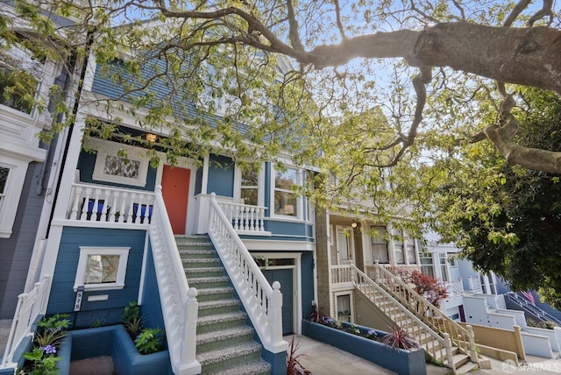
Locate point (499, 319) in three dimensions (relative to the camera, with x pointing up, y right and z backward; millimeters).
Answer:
(-7581, 12568, -15633)

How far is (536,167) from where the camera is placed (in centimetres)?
280

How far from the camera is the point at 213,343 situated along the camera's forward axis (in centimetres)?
448

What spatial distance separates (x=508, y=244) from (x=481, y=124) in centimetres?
291

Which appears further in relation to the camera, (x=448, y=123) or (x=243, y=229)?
(x=243, y=229)

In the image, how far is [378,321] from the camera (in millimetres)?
9305

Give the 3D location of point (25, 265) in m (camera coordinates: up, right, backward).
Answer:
(-1.63, -5.35, -5.72)

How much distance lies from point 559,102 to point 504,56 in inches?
233

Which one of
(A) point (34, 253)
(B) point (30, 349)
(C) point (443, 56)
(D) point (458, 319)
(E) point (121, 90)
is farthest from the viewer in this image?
(D) point (458, 319)

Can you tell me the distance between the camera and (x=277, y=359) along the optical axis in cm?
445

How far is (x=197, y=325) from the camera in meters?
4.66

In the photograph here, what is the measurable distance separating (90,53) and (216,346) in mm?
6893

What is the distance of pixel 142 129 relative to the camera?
6797mm

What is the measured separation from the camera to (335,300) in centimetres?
950

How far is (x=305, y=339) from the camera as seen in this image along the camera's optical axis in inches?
329

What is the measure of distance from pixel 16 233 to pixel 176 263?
386 centimetres

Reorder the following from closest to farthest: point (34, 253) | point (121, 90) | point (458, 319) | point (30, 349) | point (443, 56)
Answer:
point (443, 56) < point (30, 349) < point (34, 253) < point (121, 90) < point (458, 319)

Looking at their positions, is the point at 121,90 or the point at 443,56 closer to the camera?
the point at 443,56

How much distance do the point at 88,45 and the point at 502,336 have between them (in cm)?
1727

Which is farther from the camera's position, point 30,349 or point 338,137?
point 338,137

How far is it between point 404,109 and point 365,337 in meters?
6.06

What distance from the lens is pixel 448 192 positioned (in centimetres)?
784

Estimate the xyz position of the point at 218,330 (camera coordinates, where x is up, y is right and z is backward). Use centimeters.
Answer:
(-254, -110, -483)
